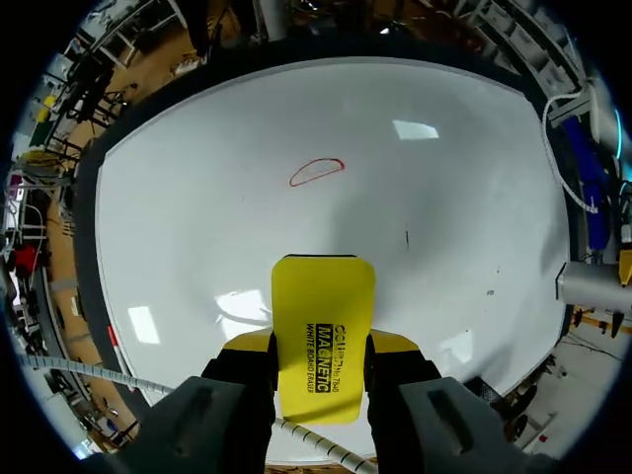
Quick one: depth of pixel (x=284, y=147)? 19.2 cm or so.
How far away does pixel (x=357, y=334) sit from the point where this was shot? The camera is 8.7 cm from pixel (x=357, y=334).
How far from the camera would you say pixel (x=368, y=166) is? I'd estimate 19.2 cm.
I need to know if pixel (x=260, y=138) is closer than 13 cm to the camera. nope
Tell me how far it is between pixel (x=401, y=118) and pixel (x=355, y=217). approx 13.0 cm
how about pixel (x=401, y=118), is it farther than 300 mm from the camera nope
